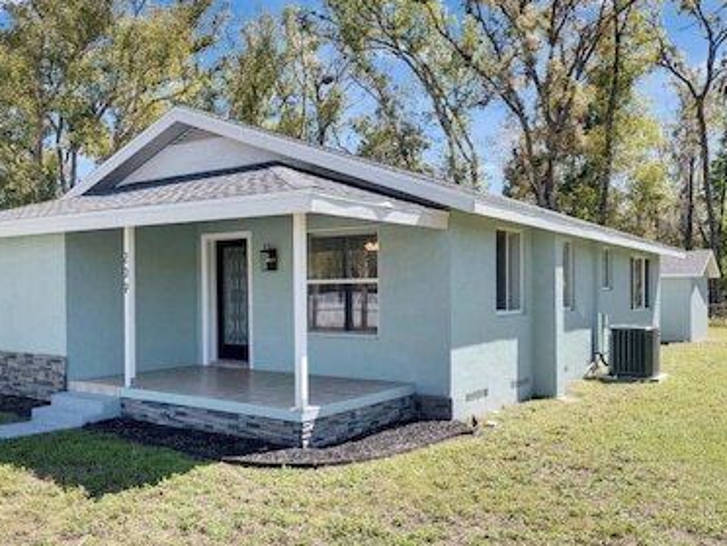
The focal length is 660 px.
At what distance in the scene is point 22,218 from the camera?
904 cm

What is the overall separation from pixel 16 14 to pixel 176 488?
24930mm

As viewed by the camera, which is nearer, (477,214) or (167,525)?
(167,525)

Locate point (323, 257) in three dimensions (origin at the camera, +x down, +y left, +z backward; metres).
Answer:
(-0.22, 0.59, -9.33)

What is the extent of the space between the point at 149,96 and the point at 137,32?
3.33m

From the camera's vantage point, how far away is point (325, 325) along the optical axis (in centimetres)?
935

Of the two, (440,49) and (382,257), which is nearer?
(382,257)

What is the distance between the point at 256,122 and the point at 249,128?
2047 centimetres

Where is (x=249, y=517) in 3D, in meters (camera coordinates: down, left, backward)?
(1.87, 0.88, -4.91)

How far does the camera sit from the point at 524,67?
1173 inches

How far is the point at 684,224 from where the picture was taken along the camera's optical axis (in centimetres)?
3785

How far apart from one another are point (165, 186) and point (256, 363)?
3073 millimetres

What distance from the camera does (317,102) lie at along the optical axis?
3133 centimetres

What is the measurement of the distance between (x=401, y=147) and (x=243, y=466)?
90.6ft

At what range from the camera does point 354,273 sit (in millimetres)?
9032

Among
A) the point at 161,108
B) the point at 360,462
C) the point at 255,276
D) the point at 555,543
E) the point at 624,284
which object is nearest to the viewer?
the point at 555,543

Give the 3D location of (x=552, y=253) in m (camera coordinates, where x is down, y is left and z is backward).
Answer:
(-0.29, -2.85, -10.42)

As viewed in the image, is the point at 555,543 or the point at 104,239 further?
the point at 104,239

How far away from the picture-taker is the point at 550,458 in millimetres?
6868

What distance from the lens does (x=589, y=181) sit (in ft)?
108

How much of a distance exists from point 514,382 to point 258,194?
515 cm

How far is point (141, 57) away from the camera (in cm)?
2580

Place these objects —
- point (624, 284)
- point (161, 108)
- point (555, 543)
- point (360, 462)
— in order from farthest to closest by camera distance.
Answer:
point (161, 108), point (624, 284), point (360, 462), point (555, 543)
